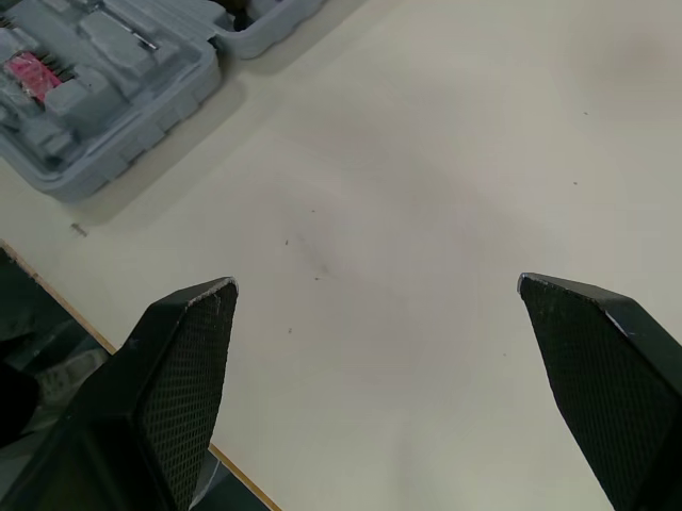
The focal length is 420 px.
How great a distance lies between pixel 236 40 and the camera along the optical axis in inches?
9.29

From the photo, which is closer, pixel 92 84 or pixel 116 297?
pixel 116 297

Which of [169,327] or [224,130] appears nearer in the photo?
[169,327]

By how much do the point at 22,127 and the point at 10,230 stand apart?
0.06 m

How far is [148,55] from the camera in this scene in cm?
24.1

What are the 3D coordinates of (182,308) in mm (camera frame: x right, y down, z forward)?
(-28, 9, 73)

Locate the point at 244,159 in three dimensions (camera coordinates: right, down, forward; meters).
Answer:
(-0.054, -0.052, 0.225)

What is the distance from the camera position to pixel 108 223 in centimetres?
21.4

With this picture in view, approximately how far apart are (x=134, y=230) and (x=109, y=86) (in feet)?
0.29

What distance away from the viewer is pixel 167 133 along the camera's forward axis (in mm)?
230

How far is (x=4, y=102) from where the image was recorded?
0.790 ft

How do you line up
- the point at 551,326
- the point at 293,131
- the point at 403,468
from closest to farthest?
the point at 551,326 < the point at 403,468 < the point at 293,131

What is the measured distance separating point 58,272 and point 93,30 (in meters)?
0.16

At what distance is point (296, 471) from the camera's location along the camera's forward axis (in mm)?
165

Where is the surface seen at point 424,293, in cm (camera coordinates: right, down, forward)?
(3.6, 1.7, 18.7)

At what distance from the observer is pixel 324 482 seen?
0.16 meters

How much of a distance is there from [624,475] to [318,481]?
12.4 centimetres

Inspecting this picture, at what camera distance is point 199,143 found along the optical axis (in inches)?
9.08

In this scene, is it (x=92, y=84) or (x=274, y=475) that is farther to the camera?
(x=92, y=84)

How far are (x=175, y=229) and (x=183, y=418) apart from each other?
159mm

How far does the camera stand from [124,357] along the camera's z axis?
0.06m

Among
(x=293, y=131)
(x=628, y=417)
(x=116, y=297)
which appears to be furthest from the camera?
(x=293, y=131)

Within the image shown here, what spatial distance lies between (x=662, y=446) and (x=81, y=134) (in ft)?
0.88
